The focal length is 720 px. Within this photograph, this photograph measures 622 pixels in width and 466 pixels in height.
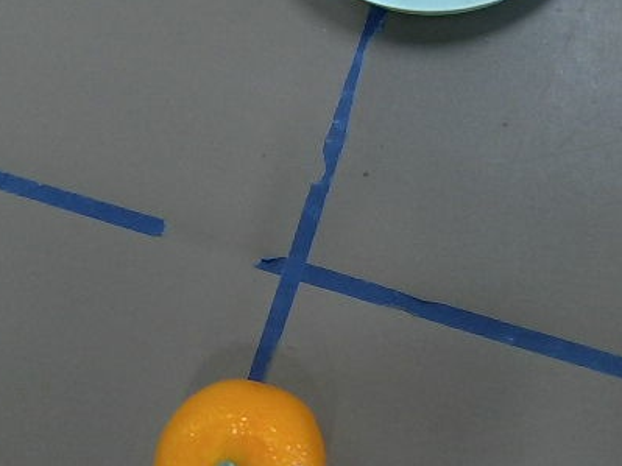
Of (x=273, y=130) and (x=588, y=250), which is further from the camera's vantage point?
(x=273, y=130)

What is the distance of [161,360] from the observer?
36.7 centimetres

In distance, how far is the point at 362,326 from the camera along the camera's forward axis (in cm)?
35.3

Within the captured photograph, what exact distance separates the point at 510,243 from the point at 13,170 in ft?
0.874

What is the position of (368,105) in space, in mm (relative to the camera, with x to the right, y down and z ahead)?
(30, -66, 374)

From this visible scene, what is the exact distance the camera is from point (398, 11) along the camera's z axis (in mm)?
381

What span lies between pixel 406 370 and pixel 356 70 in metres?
0.157

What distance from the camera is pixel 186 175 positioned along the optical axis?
1.258ft

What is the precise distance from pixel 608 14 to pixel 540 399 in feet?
0.646

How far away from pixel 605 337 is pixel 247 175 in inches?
7.68

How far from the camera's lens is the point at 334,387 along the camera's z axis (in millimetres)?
350

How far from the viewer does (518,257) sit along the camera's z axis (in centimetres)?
34.7

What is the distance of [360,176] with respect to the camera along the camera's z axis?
0.368 m

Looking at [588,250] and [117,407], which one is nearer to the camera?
[588,250]

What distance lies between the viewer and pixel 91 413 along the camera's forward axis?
1.206ft

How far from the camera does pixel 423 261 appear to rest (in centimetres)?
35.4

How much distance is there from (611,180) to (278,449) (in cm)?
20.4

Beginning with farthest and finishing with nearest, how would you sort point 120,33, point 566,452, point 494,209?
point 120,33 > point 494,209 > point 566,452

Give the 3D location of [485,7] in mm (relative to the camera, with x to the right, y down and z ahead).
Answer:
(90, -116, 369)

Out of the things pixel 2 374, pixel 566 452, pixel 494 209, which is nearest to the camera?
pixel 566 452

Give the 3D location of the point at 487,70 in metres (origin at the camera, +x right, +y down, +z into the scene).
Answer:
(0.090, -0.083, 0.367)

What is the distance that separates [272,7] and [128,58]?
0.083 meters

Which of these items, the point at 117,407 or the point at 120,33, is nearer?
the point at 117,407
